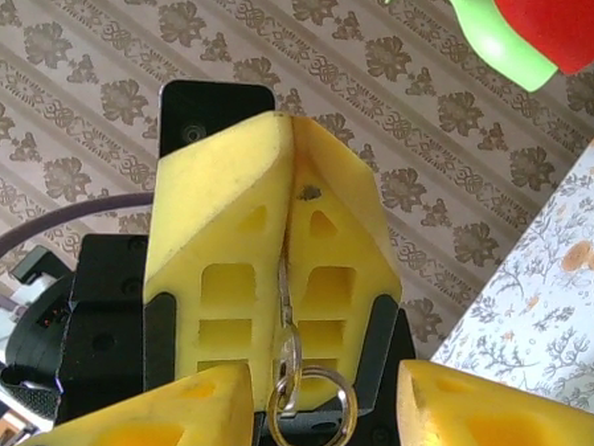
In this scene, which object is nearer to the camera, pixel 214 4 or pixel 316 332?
pixel 316 332

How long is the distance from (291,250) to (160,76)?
0.726 metres

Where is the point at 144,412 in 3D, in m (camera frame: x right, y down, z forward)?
(-0.021, 0.027, 0.076)

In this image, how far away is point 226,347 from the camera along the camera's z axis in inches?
4.13

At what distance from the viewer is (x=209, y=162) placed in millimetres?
100

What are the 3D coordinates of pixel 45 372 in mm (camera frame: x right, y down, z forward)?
(-101, 60, 215)

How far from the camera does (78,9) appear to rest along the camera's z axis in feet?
2.463

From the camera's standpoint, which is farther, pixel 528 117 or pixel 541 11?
pixel 528 117

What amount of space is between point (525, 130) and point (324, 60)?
0.319 meters

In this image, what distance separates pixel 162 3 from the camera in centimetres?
74.7

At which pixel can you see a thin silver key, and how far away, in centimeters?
(286,297), 9.8 centimeters

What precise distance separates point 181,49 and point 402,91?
1.090ft

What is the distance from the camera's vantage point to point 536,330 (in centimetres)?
52.4

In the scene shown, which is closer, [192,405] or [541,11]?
[192,405]

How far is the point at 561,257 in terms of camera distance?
1.851 ft

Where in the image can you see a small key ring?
(351, 404)

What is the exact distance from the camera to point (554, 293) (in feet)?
1.754

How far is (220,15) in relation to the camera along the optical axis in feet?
2.451

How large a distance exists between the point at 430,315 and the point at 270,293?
0.718 metres
